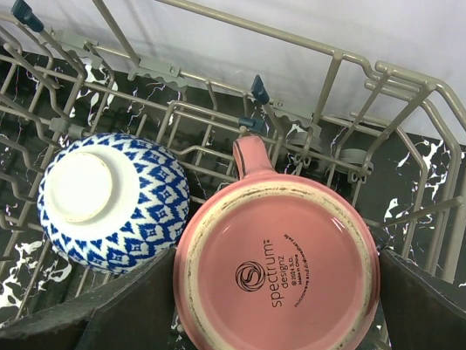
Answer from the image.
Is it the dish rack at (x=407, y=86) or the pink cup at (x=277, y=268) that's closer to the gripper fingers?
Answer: pink cup
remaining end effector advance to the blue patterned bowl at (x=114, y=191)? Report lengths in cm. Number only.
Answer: 8.0
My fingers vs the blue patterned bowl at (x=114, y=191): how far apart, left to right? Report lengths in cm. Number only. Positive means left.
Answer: +11.2
